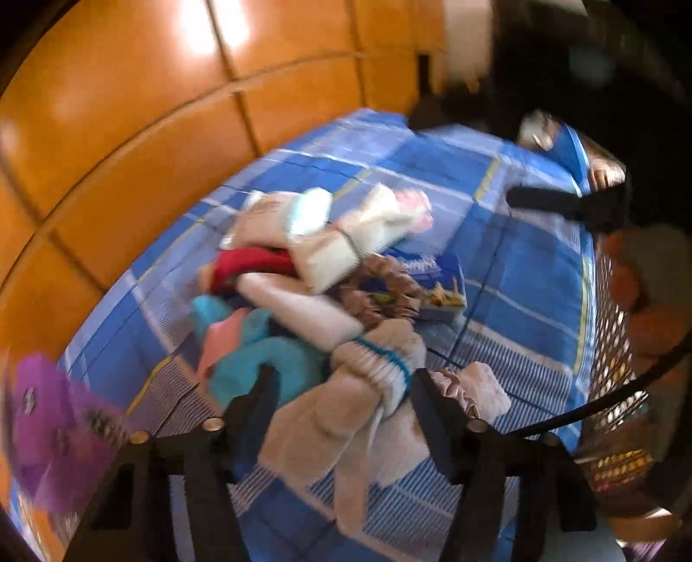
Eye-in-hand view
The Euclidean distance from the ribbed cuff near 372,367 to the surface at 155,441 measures one hundred seven millimetres.
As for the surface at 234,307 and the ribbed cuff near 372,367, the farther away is the surface at 234,307.
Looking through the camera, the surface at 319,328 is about one hundred sixty-five millimetres away.
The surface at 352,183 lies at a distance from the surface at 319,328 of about two hundred forty millimetres.
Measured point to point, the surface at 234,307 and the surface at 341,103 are five hundred ninety-nine millimetres apart.
